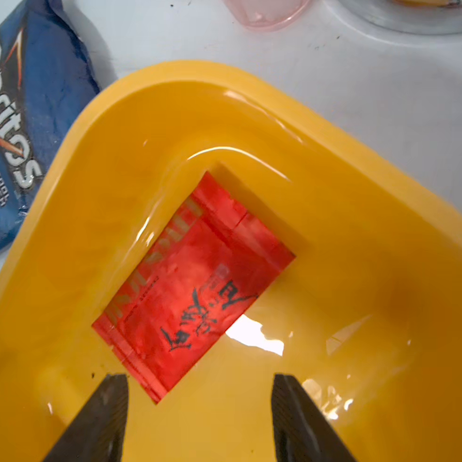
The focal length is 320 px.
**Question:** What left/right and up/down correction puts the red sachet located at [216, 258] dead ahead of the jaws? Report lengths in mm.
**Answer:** 5 mm to the right and 5 mm up

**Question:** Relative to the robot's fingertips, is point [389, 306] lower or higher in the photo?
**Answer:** higher

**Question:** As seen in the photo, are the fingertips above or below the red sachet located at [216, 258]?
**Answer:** below

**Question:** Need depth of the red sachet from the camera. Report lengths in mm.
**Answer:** 147 mm

